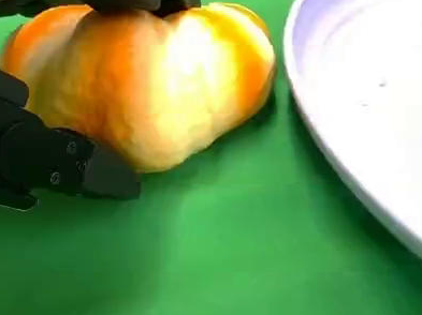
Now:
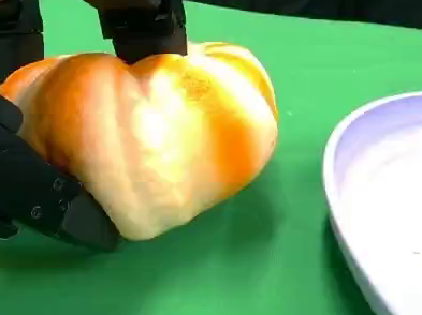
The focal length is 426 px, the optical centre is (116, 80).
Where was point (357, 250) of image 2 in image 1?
[317, 122]
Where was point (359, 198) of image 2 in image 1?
[316, 67]
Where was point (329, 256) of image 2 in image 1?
[294, 122]
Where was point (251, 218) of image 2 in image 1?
hidden
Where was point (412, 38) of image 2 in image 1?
out of view
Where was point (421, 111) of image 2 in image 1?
out of view
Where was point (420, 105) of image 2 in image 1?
out of view
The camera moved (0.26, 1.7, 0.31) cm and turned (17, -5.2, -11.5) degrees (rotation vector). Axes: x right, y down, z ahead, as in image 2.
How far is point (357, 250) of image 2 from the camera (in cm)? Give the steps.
Same point in image 1: (317, 122)
Lens distortion: small
Corrected for the turn = (317, 122) rotated by (-17, 5.2, 11.5) degrees = (361, 314)
Parallax in y = 314 - 250 = 64 px
Pixels from centre = 314 - 80 = 234 px
Depth = (focal length × move down - pixels from centre × move ahead) / parallax = (426 × 1.7 - 234 × 0.31) / 64 = (724.2 - 72.54) / 64 = 651.66 / 64 = 10.2 cm
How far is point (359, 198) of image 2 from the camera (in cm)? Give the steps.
Same point in image 1: (316, 67)
Lens distortion: small
Corrected for the turn = (316, 67) rotated by (-17, 5.2, 11.5) degrees = (362, 248)
Parallax in y = 248 - 198 = 50 px
Pixels from centre = 248 - 80 = 168 px
Depth = (focal length × move down - pixels from centre × move ahead) / parallax = (426 × 1.7 - 168 × 0.31) / 50 = (724.2 - 52.08) / 50 = 672.12 / 50 = 13.4 cm
